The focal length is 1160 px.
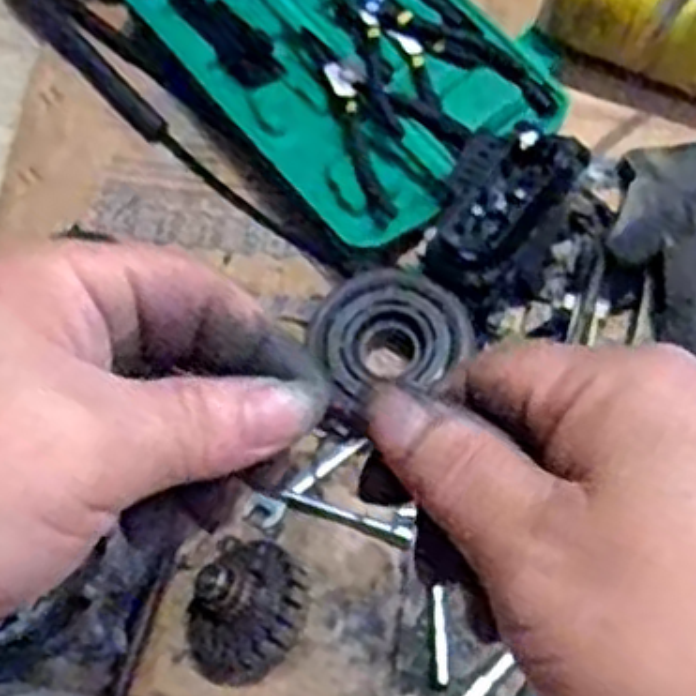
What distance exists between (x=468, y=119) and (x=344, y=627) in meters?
0.382

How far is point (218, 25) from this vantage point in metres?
0.911

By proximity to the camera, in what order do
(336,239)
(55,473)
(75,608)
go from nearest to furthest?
(55,473) < (75,608) < (336,239)

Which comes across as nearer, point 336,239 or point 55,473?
point 55,473

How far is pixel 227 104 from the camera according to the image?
0.884 metres

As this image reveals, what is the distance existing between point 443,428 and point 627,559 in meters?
0.054

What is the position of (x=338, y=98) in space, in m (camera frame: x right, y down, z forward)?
(-0.006, -0.182, 0.863)

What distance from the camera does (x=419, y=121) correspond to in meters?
0.847

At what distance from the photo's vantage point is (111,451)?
23.6 centimetres

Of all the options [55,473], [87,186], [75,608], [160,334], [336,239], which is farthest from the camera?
[87,186]

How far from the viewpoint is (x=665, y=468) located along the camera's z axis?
215mm

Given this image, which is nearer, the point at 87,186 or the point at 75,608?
the point at 75,608

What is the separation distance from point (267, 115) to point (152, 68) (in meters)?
0.113

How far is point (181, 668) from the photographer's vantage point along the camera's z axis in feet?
2.438

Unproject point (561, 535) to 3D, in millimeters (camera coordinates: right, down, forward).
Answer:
(41, 36, 218)

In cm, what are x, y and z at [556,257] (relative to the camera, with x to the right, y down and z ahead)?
(14.6, -6.3, 81.2)

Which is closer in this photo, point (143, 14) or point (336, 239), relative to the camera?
point (336, 239)

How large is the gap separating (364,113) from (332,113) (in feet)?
0.084

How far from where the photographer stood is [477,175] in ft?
2.618

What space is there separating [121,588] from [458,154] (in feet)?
1.285

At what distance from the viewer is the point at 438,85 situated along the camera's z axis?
34.65 inches

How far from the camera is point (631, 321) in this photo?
801 mm
